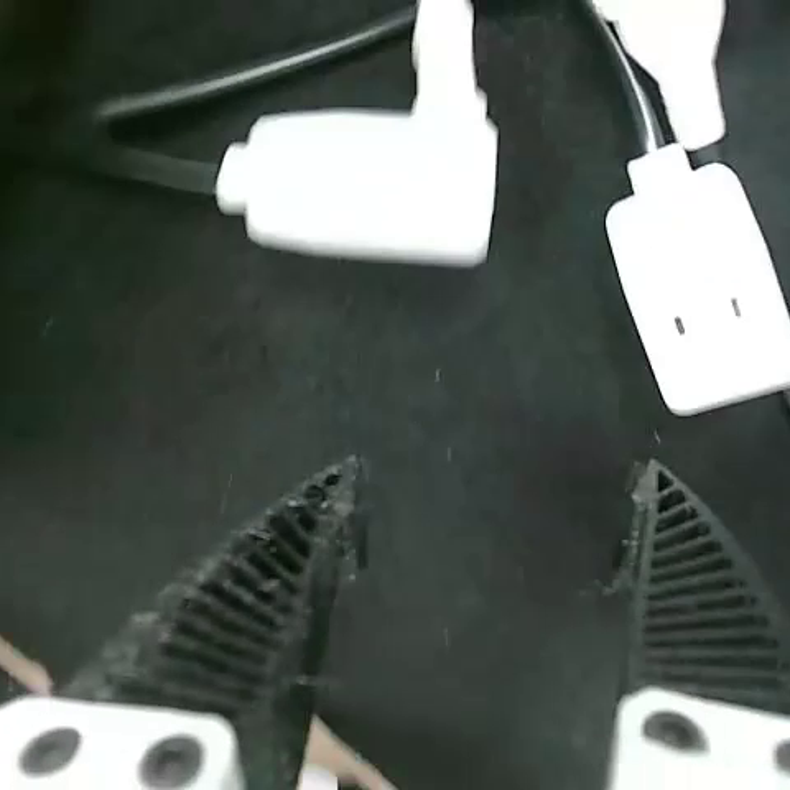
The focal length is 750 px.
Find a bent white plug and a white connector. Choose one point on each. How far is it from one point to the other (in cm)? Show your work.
Bent white plug: at (326, 181), depth ≈ 15.6 cm
White connector: at (670, 37), depth ≈ 15.5 cm
Gap in the image plane ≈ 7.7 cm
Depth gap = 15.6 - 15.5 = 0.1 cm
Total distance = √(gap in the image plane² + depth gap²) = √(7.7² + 0.1²) = 7.7 cm
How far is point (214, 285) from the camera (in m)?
0.18
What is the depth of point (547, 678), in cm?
21.6
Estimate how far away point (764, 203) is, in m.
0.18
